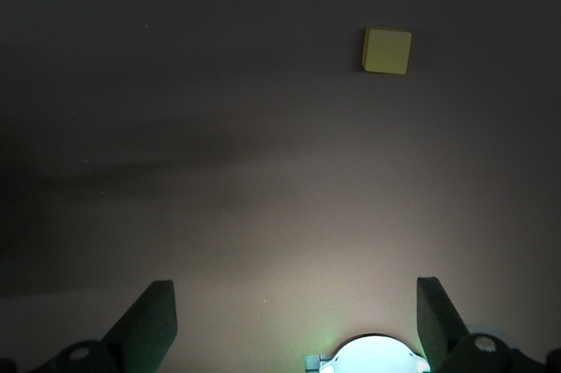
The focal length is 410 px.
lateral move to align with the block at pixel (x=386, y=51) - 88 millimeters to the right.
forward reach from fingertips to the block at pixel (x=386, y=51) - 331 millimeters.
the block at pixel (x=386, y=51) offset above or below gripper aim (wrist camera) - 121 millimeters up.
